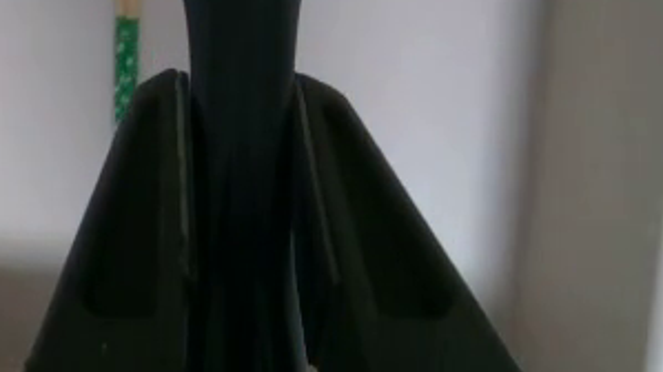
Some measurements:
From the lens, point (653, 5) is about 33 cm away.
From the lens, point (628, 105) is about 35 cm away.
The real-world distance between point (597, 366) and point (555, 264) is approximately 6 cm.
